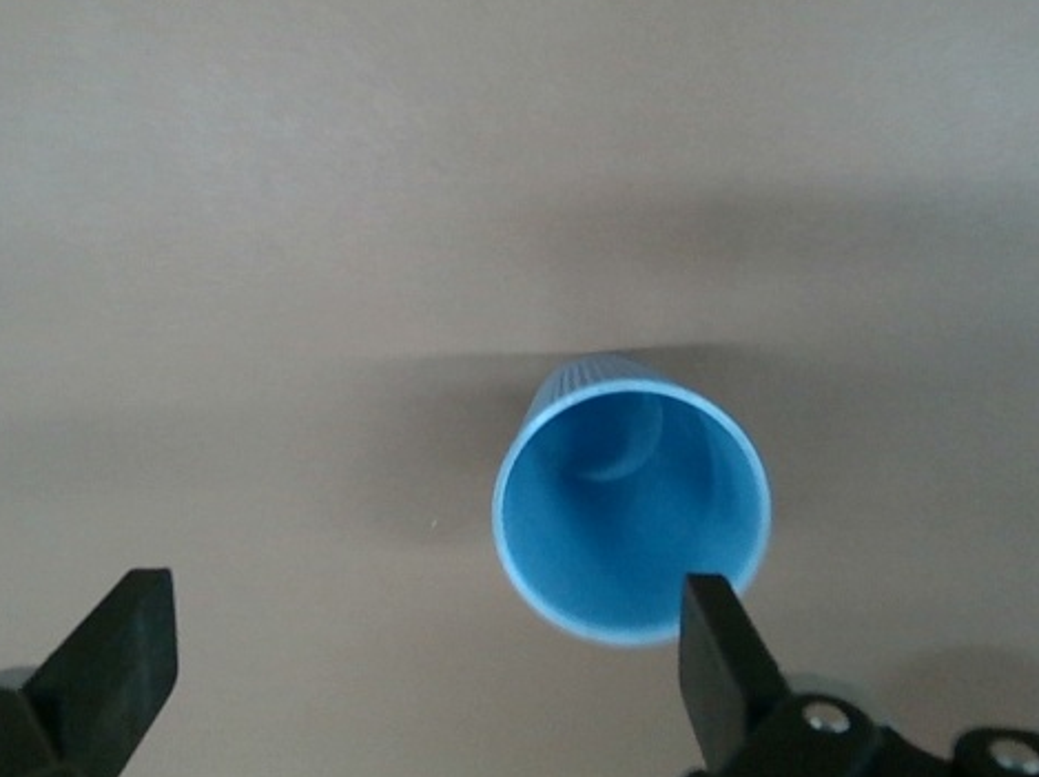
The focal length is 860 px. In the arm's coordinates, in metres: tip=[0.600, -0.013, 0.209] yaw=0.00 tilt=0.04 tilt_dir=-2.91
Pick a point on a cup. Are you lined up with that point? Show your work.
Cup: pixel (634, 488)
Where the gripper would land: (478, 398)
Offset right in the image ≈ 0.065 m
Offset up in the image ≈ -0.034 m
Image right, in the arm's axes = (cos(yaw), sin(yaw)) = (cos(0.00), sin(0.00)) = (1.000, 0.000)
Image up, in the arm's axes = (-sin(yaw), cos(yaw)) = (0.000, 1.000)
Move = offset right · image right + offset up · image up = 0.065 · (1.000, 0.000) + (-0.034) · (0.000, 1.000) = (0.065, -0.034) m
Target = tip + move = (0.600, -0.013) + (0.065, -0.034) = (0.665, -0.047) m
Distance to move = √(0.065² + (-0.034)²) = 0.073 m
Lined up (within 0.02 m)? 0.073 ≥ 0.02, so no
